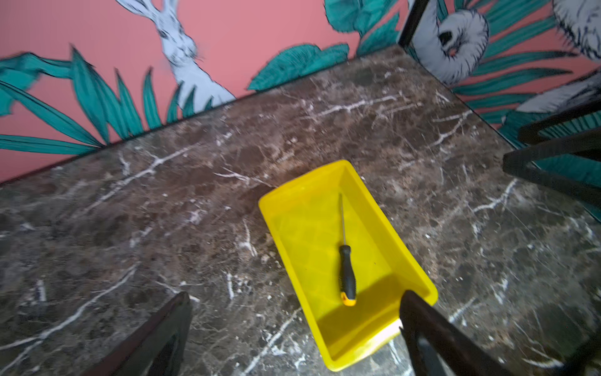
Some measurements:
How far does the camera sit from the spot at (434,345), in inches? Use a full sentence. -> The estimated depth of the spot at (434,345) from the camera is 2.9 inches.
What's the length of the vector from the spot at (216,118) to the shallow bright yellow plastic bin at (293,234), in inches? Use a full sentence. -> The real-world distance between the spot at (216,118) and the shallow bright yellow plastic bin at (293,234) is approximately 13.2 inches.
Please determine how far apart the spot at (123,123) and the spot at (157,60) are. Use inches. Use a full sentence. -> The Euclidean distance from the spot at (123,123) to the spot at (157,60) measures 6.7 inches.
